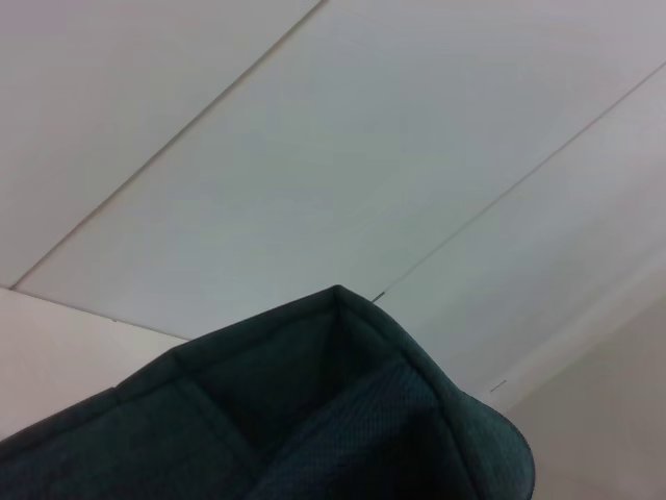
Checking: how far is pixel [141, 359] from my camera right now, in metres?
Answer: 0.503
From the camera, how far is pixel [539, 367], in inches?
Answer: 57.3
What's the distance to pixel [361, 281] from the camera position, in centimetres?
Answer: 66.7
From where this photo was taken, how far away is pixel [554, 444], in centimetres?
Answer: 161.7
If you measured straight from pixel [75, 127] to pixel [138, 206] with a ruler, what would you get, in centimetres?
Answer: 8.0
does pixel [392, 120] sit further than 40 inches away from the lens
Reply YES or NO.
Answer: NO
